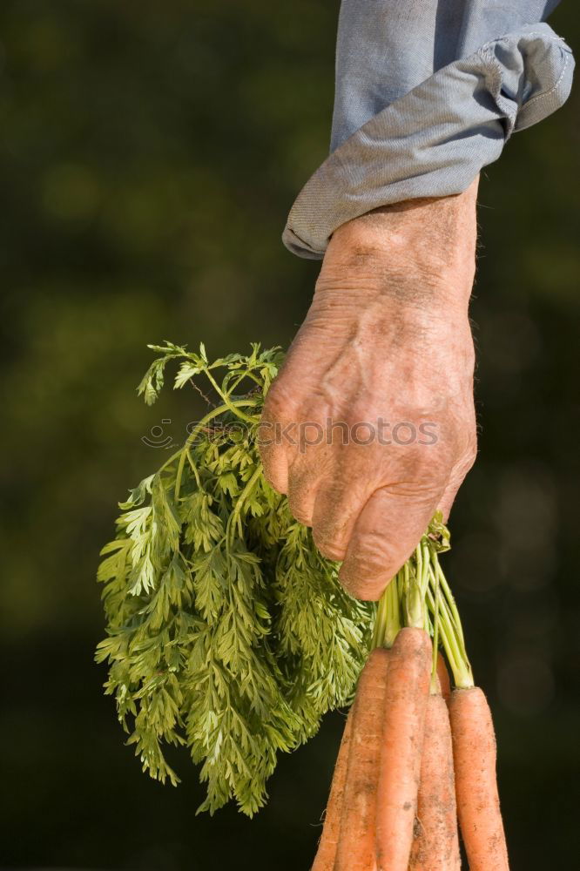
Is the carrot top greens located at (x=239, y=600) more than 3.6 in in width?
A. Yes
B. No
A
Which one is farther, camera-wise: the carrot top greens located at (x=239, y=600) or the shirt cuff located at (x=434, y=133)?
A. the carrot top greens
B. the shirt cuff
A
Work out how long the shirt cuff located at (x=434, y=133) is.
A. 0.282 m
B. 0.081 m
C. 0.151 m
C
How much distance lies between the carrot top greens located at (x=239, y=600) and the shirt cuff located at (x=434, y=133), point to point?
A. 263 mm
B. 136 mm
A
